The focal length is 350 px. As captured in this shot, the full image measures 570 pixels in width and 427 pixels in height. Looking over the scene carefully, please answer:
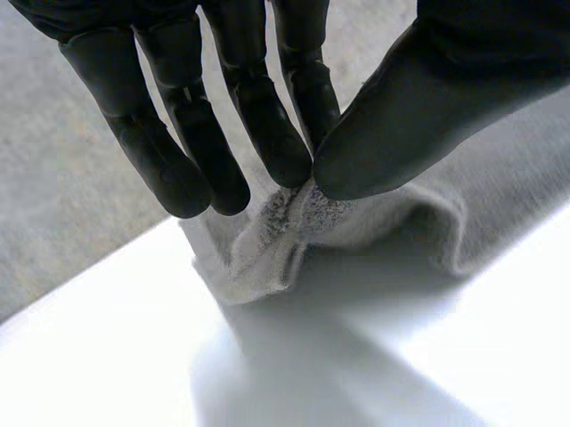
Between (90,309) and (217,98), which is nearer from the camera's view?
(90,309)

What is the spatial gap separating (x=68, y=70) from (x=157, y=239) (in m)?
0.285

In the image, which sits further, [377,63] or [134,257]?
[377,63]

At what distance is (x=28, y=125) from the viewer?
50.9 centimetres

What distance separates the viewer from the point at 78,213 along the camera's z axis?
55.7 cm

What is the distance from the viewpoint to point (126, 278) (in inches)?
17.93

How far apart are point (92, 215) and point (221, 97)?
29.7 centimetres

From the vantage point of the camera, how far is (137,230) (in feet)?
1.966

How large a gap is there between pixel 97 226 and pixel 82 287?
10.9 centimetres

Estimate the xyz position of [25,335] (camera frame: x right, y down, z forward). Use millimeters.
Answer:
(-338, 155, 450)

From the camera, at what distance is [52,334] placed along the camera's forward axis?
42.0 cm

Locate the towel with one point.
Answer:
(268,236)

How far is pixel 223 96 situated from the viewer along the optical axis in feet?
2.045

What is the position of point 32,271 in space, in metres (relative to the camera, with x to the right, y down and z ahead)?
(-0.397, 0.087, 0.543)

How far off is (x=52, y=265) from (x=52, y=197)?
0.109 metres

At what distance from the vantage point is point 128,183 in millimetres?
581

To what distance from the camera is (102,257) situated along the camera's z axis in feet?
1.909

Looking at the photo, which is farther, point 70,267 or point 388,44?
point 388,44
